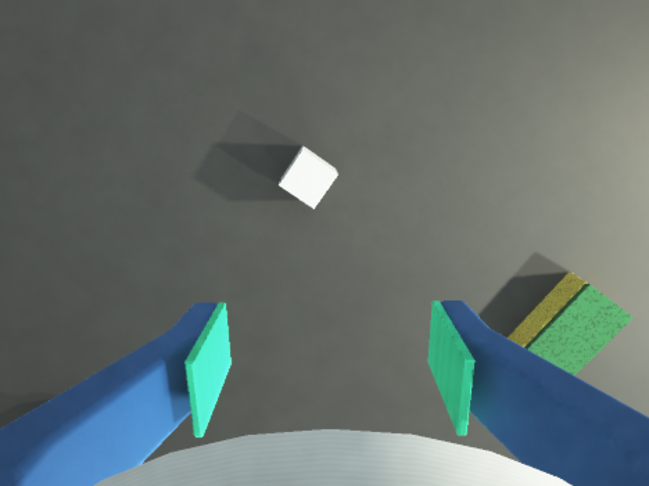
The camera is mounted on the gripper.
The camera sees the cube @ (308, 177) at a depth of 0.396 m.
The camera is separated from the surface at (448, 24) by 0.397 m.
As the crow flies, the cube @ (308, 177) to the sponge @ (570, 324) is 0.332 m.
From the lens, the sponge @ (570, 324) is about 0.462 m away.
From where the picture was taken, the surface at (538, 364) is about 0.093 m away.
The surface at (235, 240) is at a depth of 0.455 m.
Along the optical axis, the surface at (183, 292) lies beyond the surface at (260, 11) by 0.085 m.
